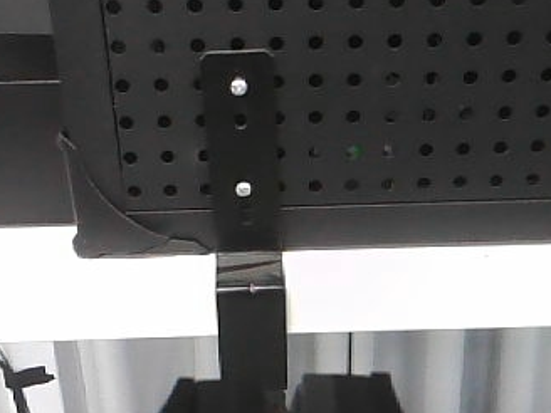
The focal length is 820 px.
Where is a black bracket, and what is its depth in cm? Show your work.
Location: (236, 78)
Edges: (216, 223), (280, 219)
Size in pixels = √((280 - 216)² + (223 - 219)²) = 64 px
Actual size ≈ 2.8 cm
Depth = focal length × actual size / size in pixels = 820 × 2.8 / 64 = 35.9 cm
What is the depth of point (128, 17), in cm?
32.7
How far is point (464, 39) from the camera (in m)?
0.333
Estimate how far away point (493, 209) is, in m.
0.370
